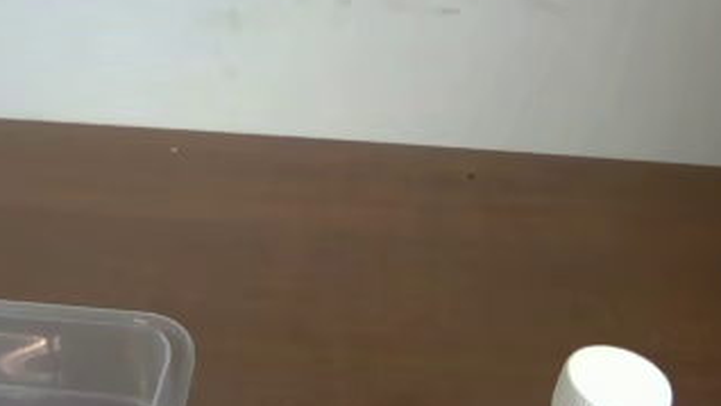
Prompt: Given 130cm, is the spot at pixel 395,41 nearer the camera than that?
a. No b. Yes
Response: b.

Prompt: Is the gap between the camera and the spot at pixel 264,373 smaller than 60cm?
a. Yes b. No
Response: a.

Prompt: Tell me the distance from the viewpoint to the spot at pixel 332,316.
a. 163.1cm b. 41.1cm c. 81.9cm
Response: b.

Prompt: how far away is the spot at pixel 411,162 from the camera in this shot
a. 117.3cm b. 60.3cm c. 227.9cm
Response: b.

